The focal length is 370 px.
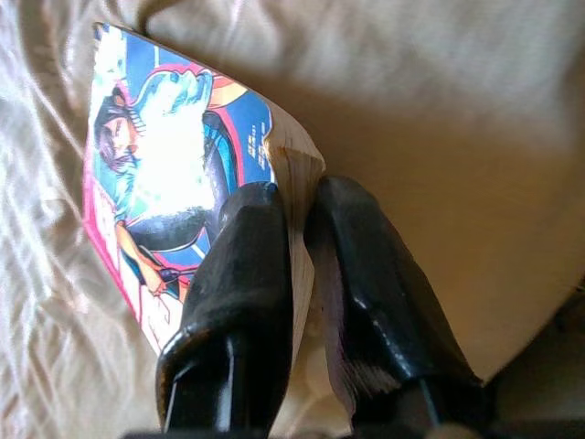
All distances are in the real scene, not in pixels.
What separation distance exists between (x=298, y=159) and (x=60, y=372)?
28.1cm

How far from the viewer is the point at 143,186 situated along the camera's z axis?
18.5cm

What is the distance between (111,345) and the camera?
0.749 ft

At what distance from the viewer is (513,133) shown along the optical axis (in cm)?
11.1

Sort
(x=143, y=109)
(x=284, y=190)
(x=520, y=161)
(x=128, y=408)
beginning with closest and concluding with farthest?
(x=284, y=190) → (x=520, y=161) → (x=143, y=109) → (x=128, y=408)

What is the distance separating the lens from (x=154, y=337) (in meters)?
0.20

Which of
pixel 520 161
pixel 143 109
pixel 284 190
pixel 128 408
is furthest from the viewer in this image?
pixel 128 408

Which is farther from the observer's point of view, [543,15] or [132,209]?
[132,209]

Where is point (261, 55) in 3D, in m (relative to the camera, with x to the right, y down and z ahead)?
(-0.012, -0.063, 0.142)

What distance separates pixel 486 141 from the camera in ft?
0.37

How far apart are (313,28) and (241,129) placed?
4.5cm

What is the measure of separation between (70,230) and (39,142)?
66 mm

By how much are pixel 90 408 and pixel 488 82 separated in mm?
305

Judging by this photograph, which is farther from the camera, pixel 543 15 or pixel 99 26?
pixel 99 26

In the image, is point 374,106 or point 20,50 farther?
point 20,50

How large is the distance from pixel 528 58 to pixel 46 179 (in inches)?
11.21

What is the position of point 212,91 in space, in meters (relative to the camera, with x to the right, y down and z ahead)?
(-0.032, -0.051, 0.147)

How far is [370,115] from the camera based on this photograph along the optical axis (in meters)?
0.13

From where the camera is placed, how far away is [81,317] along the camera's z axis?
0.806 ft

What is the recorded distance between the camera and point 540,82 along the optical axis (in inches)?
4.10

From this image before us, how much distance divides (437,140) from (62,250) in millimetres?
255

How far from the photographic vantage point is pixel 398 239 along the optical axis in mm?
69

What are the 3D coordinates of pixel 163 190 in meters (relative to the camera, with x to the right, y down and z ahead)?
(-0.060, -0.011, 0.170)
